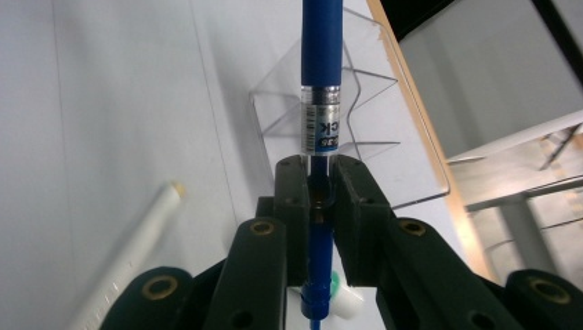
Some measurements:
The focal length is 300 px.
How far away from the viewer does the blue pen @ (321, 82) sit? 89 mm
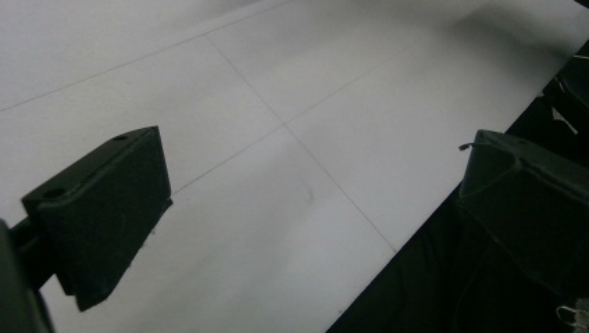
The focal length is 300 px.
How far away from the viewer does the table @ (278, 83) sit? 216 mm
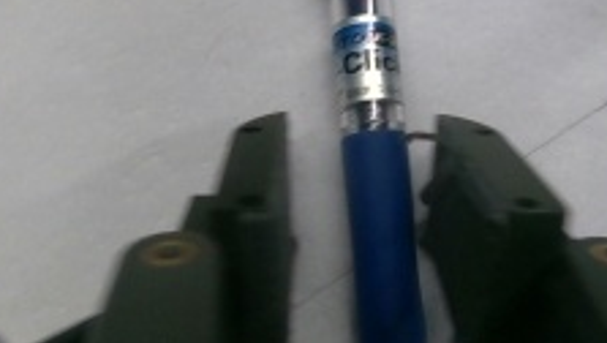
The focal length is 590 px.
How far away from the viewer does the blue click pen @ (385, 235) sit? 97 mm
